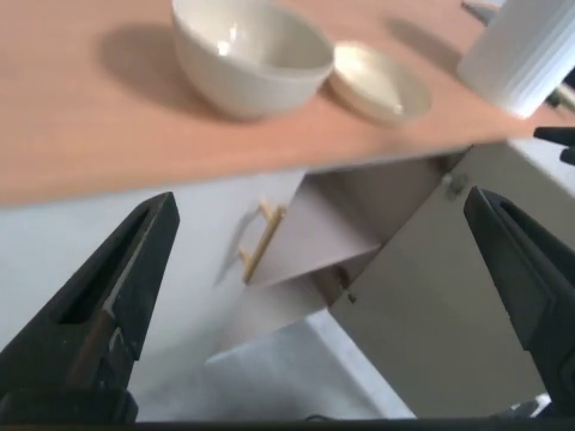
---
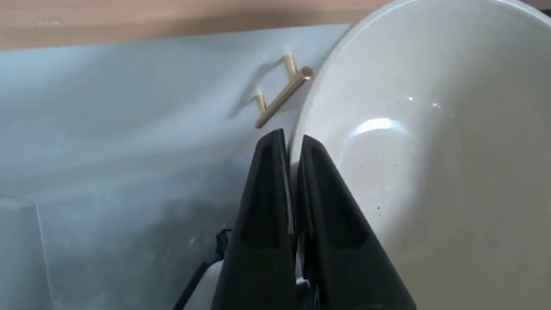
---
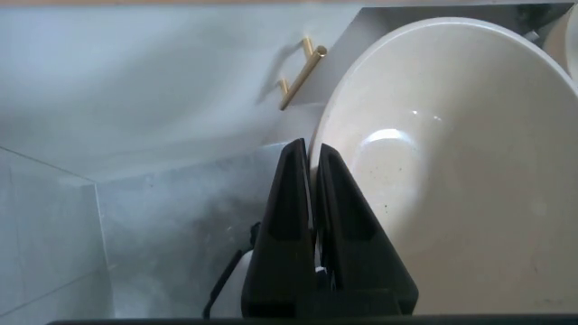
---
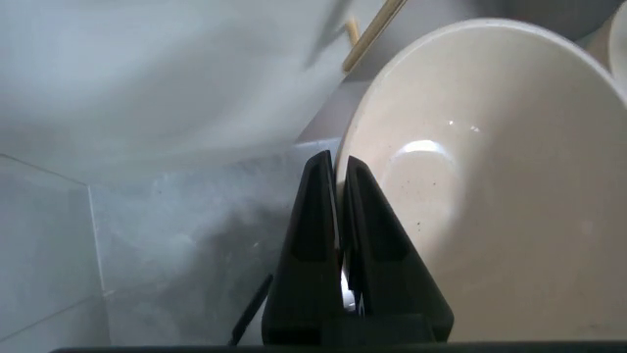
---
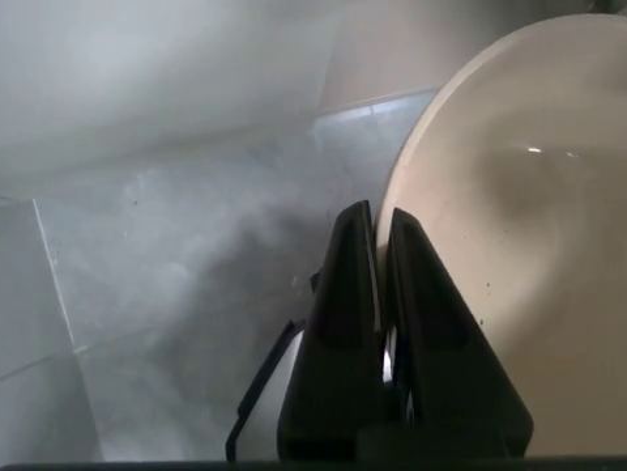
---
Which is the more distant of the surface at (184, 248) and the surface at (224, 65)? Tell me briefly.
Probably the surface at (184, 248).
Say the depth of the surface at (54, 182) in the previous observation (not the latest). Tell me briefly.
It's 525 mm away.
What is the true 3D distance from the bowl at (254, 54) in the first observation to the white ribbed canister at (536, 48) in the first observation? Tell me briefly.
My estimate is 396 mm.
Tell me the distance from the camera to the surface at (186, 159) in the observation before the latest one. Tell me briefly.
Its depth is about 593 mm.
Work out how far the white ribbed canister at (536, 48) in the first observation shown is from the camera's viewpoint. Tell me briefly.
Roughly 523 mm from the viewpoint.
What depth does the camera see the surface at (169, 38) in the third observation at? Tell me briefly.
Depth: 237 mm.
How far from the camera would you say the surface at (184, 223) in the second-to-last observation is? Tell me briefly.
That's 732 mm.
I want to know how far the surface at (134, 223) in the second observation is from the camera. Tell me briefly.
That's 839 mm.
